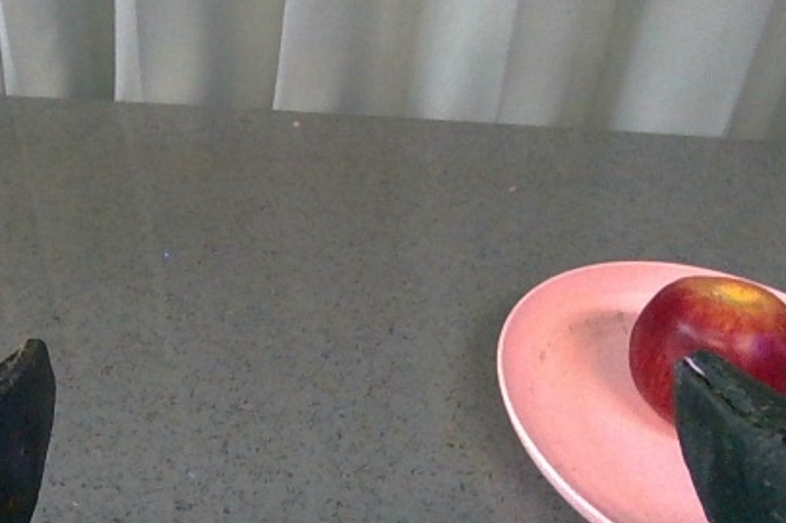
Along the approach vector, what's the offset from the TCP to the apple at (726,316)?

0.215 m or so.

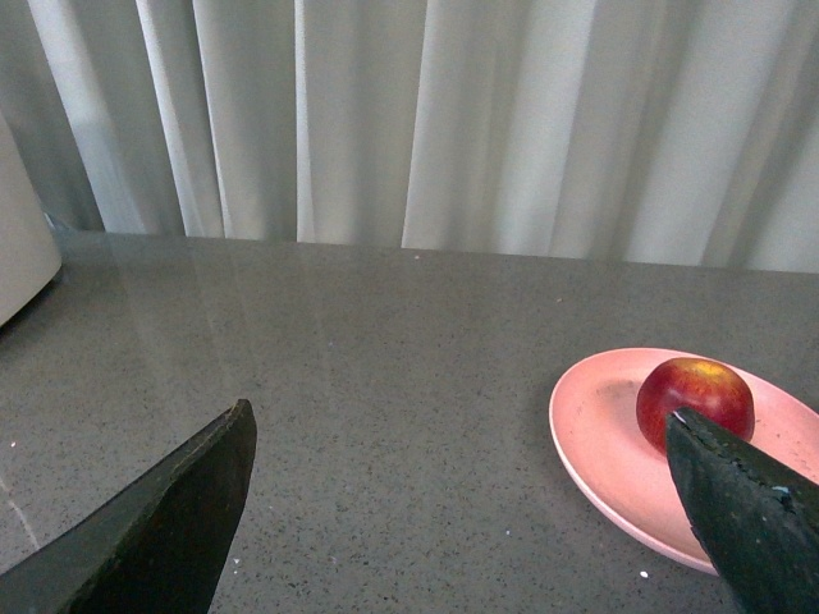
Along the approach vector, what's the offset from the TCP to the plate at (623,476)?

0.193 m or so.

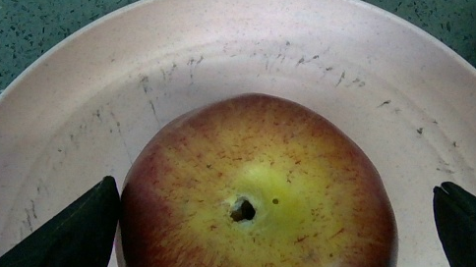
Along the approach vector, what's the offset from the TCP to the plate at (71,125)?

0.055 m or so.

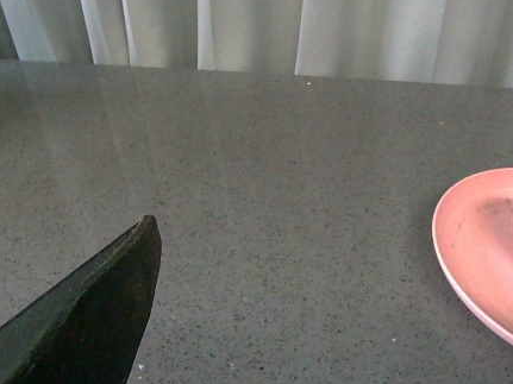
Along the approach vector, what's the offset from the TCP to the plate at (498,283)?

0.197 m or so.

